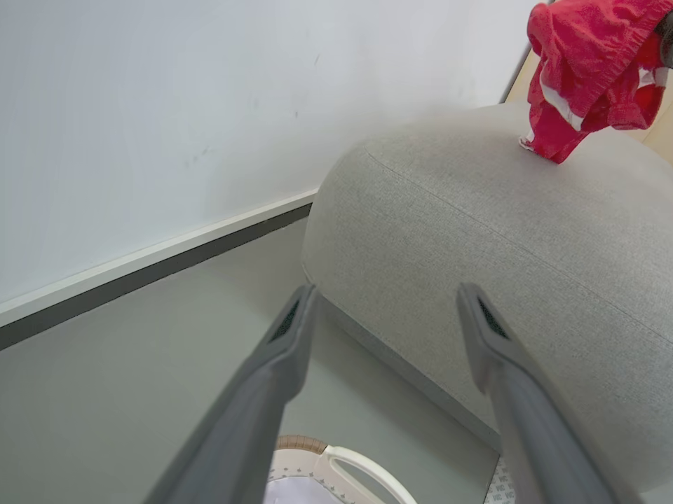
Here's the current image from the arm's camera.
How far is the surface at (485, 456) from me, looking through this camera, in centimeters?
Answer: About 47.6 cm
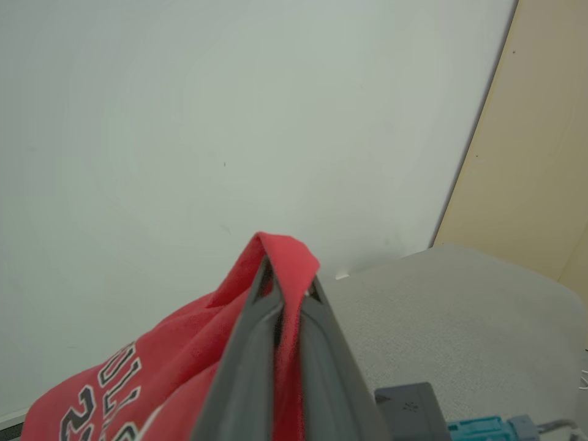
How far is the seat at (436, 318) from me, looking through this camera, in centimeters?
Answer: About 68.8 cm
